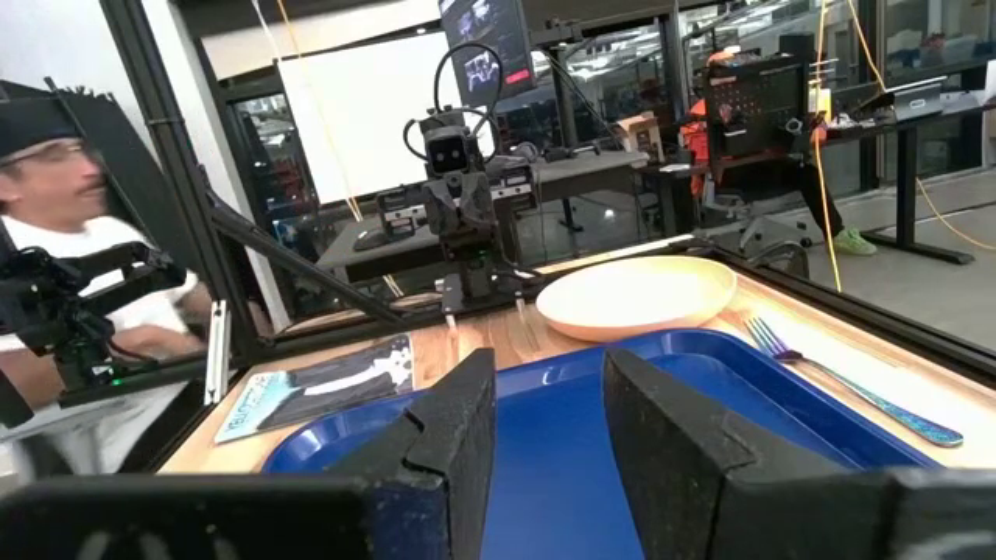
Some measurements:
Query: To close up the packing gap between the gripper and the fork at <942, 436>, which direction should the fork at <942, 436> be pushed, as seen from the camera, right or left?
Result: left
Query: Suppose a toy car drives from the fork at <942, 436> straight to the photo's right side. Does it have to cross the middle of the photo?
Result: no
